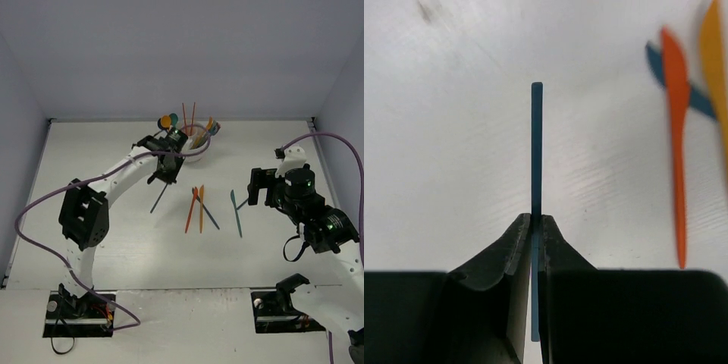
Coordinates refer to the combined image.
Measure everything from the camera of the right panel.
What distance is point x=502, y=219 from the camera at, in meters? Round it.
That's 0.26 m.
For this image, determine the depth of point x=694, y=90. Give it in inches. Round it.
Roughly 8 in.
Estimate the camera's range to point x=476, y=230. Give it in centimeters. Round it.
About 27 cm.
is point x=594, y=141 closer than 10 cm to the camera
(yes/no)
no
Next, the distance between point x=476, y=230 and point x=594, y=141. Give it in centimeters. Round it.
About 13 cm, straight-line.
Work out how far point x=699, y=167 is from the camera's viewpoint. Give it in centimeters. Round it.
I'd estimate 23 cm.
